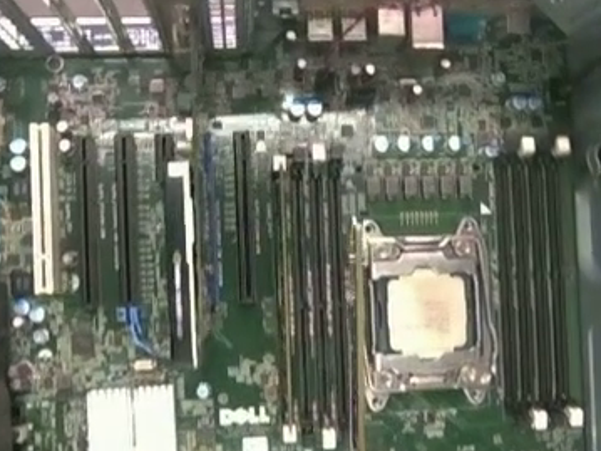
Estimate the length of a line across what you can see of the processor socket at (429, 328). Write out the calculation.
Real size ≈ 8.3 cm
Endpoints: (426, 236), (431, 389)
Size in pixels = √((431 − 426)² + (389 − 236)²) = 153 px
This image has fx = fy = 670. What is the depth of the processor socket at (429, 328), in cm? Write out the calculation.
Depth = focal length × real size ÷ size in pixels = 670 × 8.3 ÷ 153 = 36.3 cm
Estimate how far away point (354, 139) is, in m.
0.363
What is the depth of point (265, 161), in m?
0.357
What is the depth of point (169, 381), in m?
0.349
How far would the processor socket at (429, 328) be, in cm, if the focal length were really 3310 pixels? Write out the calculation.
Depth = focal length × real size ÷ size in pixels = 3310 × 8.3 ÷ 153 = 179.6 cm
